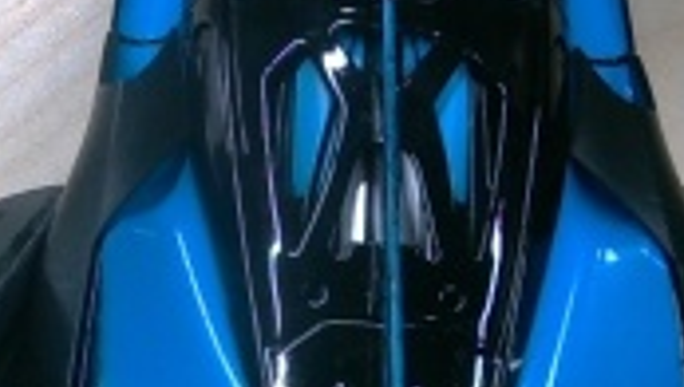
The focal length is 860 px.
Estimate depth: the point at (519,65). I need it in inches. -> 3.1 in
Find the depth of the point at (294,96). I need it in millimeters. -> 76 mm
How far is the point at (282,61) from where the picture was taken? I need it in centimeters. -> 7.8 cm
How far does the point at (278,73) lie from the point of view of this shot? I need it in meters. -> 0.077 m
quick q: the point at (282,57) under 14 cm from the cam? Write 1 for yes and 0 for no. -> 1
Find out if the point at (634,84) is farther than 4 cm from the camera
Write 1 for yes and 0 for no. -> 1
